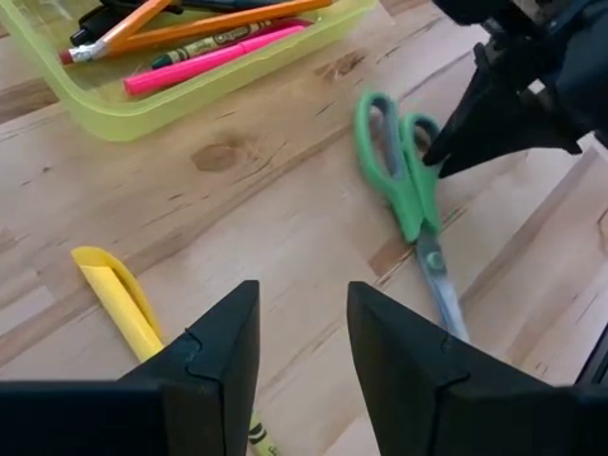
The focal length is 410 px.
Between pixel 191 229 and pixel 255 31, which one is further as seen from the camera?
pixel 255 31

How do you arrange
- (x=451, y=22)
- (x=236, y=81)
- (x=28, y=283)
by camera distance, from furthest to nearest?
(x=451, y=22) > (x=236, y=81) > (x=28, y=283)

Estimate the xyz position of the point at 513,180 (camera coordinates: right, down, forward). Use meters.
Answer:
(0.161, -0.037, 0.329)

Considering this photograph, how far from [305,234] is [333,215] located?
0.023 metres

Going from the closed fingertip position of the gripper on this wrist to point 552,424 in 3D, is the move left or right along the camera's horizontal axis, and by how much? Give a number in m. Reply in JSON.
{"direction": "right", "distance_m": 0.023}

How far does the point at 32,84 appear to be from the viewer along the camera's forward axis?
19.6cm

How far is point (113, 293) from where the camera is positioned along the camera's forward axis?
0.174 m

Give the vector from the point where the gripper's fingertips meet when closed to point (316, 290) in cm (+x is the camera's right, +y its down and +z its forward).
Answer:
(0.5, 1.5, 11.8)

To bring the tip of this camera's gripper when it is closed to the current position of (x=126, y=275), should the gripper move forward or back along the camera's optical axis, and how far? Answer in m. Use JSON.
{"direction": "forward", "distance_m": 0.071}

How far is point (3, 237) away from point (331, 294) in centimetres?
16.3

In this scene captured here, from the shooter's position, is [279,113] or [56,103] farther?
[279,113]

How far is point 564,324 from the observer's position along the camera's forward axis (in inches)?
11.85

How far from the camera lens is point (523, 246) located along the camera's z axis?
0.310 m

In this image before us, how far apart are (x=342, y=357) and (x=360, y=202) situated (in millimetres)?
95

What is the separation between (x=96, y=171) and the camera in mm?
197

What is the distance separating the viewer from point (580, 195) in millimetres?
359

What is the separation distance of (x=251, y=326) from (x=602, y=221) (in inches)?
14.87

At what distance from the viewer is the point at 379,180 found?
0.266m

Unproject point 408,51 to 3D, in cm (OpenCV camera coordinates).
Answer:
(8.1, -13.8, 32.7)

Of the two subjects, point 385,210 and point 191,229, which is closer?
point 191,229

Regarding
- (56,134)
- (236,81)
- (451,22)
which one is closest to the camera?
(56,134)

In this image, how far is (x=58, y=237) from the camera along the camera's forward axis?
180 mm

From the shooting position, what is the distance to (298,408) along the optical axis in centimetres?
20.3

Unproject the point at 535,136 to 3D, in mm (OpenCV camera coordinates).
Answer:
(133, -53, 248)

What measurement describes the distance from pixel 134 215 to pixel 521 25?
0.224m

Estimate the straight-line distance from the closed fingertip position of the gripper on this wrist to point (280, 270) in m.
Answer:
0.114
